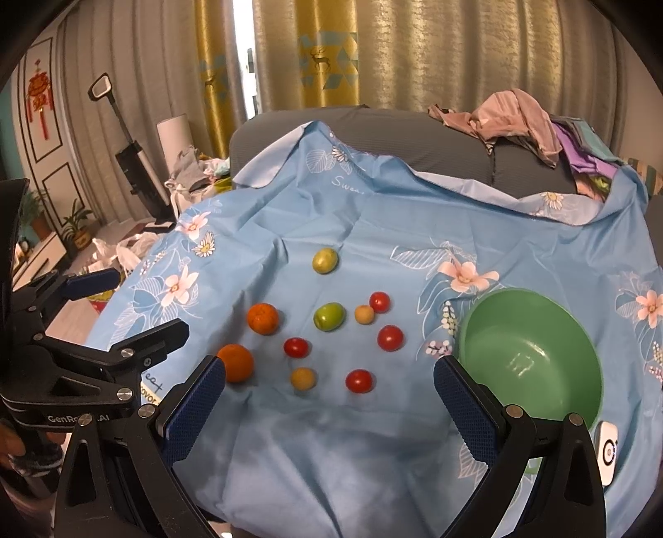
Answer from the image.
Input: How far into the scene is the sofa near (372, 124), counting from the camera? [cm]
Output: 56.1 cm
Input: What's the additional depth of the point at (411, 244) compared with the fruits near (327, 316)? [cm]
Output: 12.3 cm
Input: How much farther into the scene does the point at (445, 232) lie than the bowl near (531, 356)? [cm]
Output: 20.9 cm
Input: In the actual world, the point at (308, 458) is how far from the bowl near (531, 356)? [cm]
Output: 30.2 cm
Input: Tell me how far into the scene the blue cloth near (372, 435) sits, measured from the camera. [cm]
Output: 21.8 cm
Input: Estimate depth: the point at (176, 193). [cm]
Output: 67.7 cm
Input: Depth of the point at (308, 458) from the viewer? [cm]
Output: 20.4 cm
